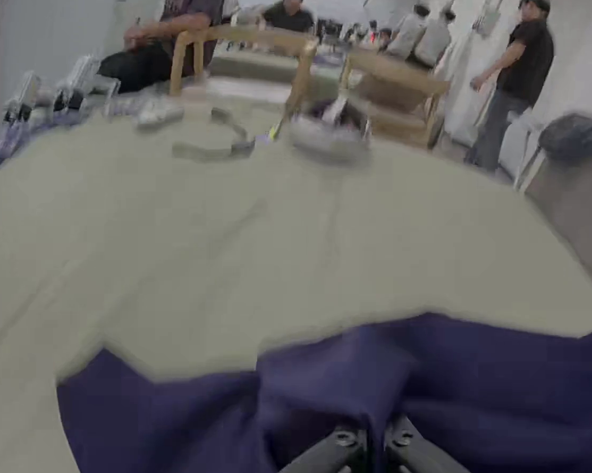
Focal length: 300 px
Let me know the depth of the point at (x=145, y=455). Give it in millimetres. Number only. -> 152
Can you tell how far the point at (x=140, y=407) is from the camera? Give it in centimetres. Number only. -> 17.9
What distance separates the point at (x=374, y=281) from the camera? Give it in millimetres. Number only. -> 367
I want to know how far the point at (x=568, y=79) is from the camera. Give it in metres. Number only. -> 2.001
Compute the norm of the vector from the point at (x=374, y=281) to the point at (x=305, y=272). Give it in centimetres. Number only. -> 8.8
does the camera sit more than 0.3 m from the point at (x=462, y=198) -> yep
